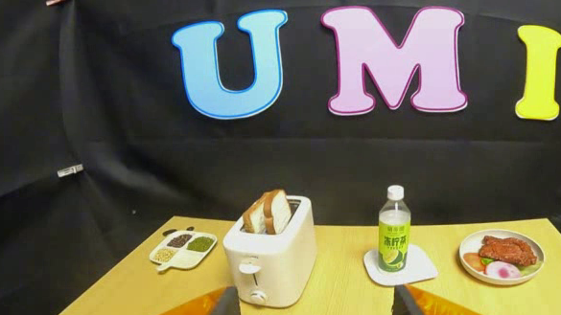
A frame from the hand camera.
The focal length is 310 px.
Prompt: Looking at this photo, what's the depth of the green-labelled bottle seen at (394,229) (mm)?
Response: 536mm

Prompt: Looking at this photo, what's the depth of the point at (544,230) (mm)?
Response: 575mm

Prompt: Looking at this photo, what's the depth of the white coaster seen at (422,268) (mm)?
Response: 559mm

